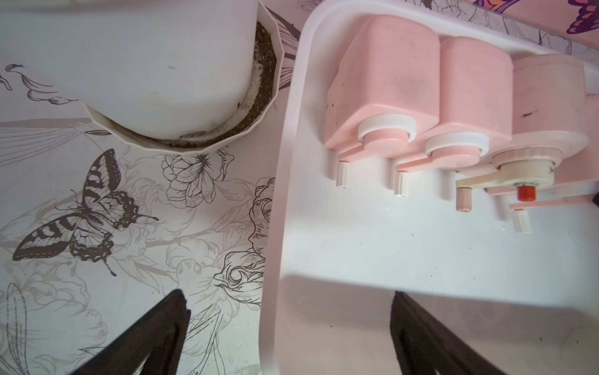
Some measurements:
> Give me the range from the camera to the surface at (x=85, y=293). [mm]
147
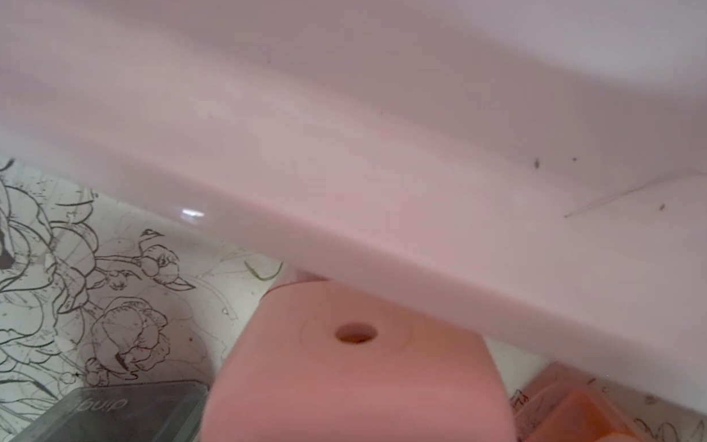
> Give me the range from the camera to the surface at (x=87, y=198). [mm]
135
